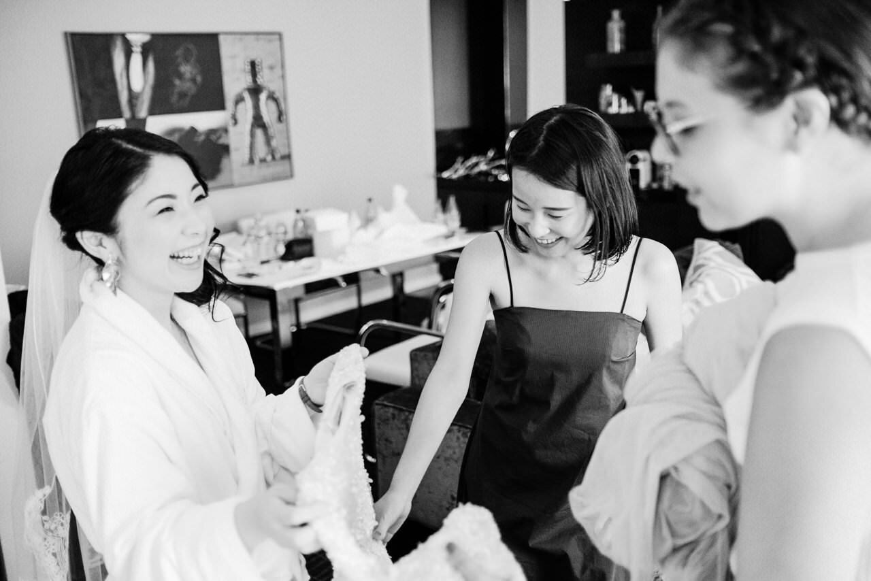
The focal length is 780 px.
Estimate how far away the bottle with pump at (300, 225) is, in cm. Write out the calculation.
Endpoints: (297, 208), (301, 237)
True size ≈ 21.7 cm
Size in pixels = √((301 - 297)² + (237 - 208)²) = 29 px
Depth = focal length × true size / size in pixels = 780 × 21.7 / 29 = 583.7 cm
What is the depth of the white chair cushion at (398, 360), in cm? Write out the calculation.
Endpoints: (365, 368), (440, 339)
True size ≈ 38.2 cm
Size in pixels = √((440 - 365)² + (368 - 339)²) = 80 px
Depth = focal length × true size / size in pixels = 780 × 38.2 / 80 = 372.5 cm
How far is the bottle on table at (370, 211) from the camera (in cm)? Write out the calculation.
Endpoints: (372, 197), (369, 224)
True size ≈ 21.5 cm
Size in pixels = √((372 - 369)² + (224 - 197)²) = 27 px
Depth = focal length × true size / size in pixels = 780 × 21.5 / 27 = 621.1 cm
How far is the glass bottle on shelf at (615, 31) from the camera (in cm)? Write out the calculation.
Endpoints: (615, 8), (615, 53)
True size ≈ 36.7 cm
Size in pixels = 53 - 8 = 45 px
Depth = focal length × true size / size in pixels = 780 × 36.7 / 45 = 636.1 cm
